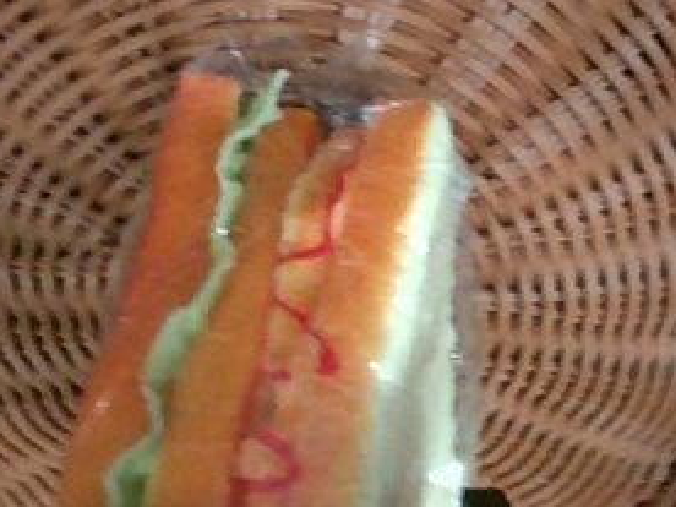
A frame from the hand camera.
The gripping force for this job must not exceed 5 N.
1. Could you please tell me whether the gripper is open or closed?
Can't tell from this photo
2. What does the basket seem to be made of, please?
The basket seems to be made of woven wicker or a similar material.
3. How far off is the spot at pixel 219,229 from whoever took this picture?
16 centimeters.
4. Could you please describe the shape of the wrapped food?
The wrapped food is long and roughly rectangular.
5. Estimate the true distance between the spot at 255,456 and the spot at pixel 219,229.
4 centimeters.
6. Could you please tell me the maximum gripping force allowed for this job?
The maximum gripping force allowed is 5 N.
